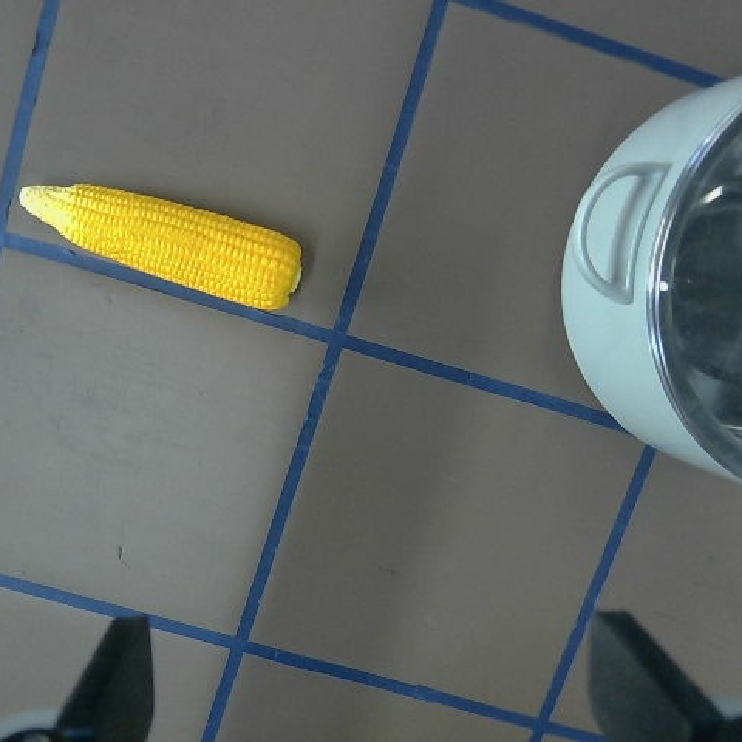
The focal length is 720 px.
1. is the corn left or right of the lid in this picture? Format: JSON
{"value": "left"}
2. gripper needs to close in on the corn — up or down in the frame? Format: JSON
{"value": "up"}
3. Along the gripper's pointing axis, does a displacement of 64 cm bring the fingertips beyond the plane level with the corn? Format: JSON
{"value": true}
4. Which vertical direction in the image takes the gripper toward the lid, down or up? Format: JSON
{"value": "up"}
